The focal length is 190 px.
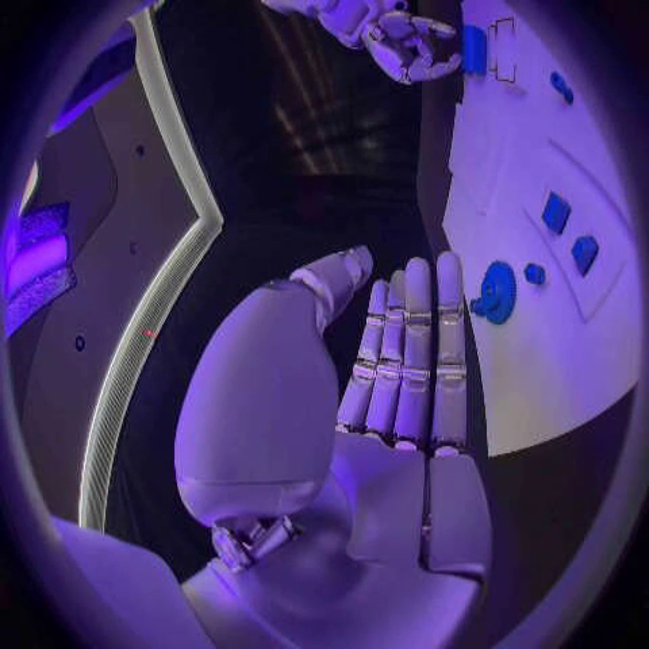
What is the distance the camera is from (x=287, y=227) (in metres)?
1.070

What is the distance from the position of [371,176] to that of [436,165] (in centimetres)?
71.3

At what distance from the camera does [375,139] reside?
2.588 ft

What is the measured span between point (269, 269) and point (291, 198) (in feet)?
1.489

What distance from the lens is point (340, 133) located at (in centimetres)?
81.9

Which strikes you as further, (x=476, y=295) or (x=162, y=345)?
(x=162, y=345)

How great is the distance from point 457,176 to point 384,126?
2.495ft

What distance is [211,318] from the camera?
88.7cm

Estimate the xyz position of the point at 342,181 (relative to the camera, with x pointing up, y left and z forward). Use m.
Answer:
(0.734, -0.102, 1.029)

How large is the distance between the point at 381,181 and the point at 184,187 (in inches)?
58.27

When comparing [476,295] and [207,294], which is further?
[207,294]

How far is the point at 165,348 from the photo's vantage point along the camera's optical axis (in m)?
0.872

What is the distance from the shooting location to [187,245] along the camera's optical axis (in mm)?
1079

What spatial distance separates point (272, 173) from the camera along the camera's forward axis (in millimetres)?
998

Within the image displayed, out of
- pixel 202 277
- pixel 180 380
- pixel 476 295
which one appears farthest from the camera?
pixel 202 277

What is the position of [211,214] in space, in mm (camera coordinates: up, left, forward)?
(737, 957, 1233)

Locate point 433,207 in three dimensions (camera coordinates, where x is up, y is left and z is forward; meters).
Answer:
(0.267, -0.303, 0.424)

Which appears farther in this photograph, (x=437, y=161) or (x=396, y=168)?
(x=396, y=168)

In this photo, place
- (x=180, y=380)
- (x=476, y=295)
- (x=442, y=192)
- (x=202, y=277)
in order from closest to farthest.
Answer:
(x=476, y=295)
(x=442, y=192)
(x=180, y=380)
(x=202, y=277)

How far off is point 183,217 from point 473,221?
1.658 meters

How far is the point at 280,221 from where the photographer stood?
1.109 m

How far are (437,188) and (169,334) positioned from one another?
4.734 feet

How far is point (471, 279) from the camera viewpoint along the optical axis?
23.8cm
